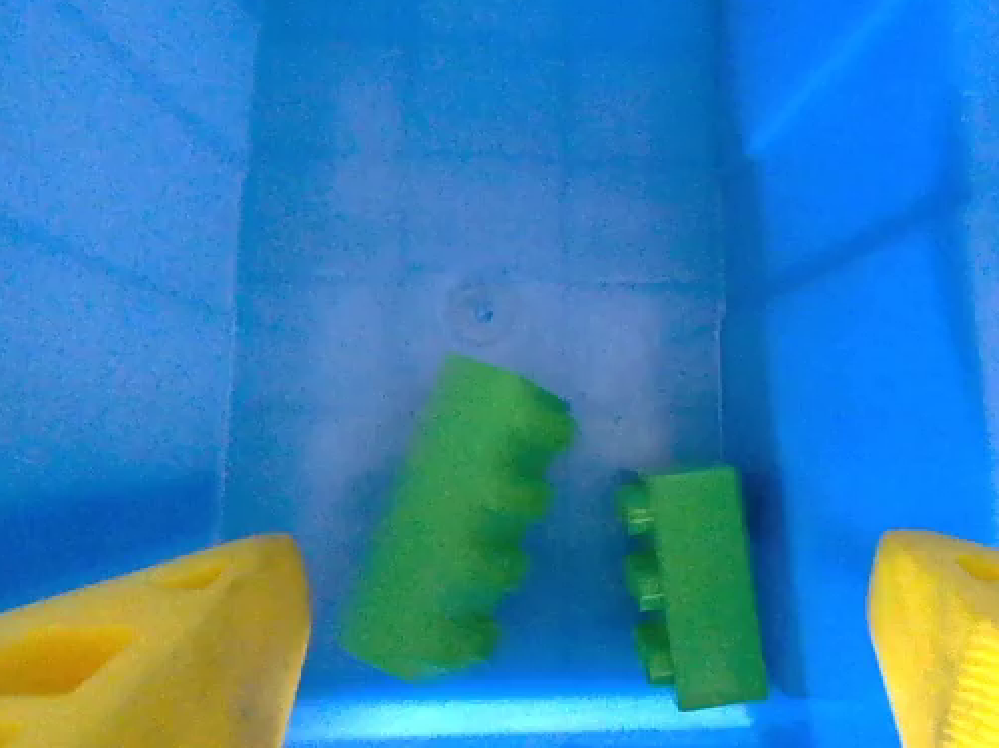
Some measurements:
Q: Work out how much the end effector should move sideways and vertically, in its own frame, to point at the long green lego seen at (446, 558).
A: 1.1 inches to the left, 2.0 inches down.
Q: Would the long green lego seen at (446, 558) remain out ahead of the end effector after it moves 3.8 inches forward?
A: No.
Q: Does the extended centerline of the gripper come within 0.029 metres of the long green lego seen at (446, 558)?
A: No.
